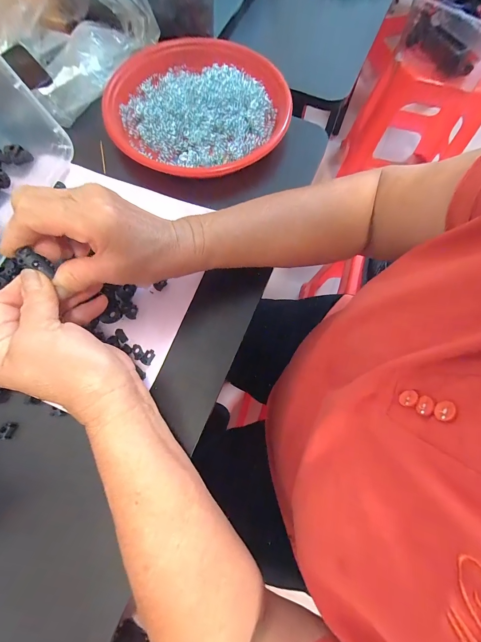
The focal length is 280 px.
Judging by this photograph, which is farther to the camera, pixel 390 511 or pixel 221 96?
pixel 221 96

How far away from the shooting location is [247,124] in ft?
1.210

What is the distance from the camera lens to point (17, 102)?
29.2cm

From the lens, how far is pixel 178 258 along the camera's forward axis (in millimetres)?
228

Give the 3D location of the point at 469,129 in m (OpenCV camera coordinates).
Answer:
(0.925, -0.773, 1.133)

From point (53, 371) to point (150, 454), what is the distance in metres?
0.085

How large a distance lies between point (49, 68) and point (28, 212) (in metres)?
0.399

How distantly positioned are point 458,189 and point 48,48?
1.857 ft

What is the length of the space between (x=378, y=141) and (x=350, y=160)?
151 mm

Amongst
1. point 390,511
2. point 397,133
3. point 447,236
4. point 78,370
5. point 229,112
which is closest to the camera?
point 390,511

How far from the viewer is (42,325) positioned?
179 mm

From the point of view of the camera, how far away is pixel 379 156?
4.176 feet

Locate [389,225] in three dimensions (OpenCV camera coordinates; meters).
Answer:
(0.146, -0.093, 0.274)

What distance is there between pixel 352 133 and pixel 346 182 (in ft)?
3.925

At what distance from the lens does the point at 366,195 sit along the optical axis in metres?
0.280

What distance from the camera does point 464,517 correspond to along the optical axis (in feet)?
0.438

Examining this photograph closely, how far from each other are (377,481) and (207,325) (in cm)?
22.9

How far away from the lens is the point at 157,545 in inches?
7.35

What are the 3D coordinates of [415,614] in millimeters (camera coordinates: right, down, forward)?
(83, 139, 133)

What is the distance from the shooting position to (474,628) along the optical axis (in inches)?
4.60

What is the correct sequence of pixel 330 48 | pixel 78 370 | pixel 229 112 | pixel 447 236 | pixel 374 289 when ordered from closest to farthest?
1. pixel 78 370
2. pixel 447 236
3. pixel 374 289
4. pixel 229 112
5. pixel 330 48

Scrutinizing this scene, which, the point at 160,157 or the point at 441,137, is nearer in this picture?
the point at 160,157
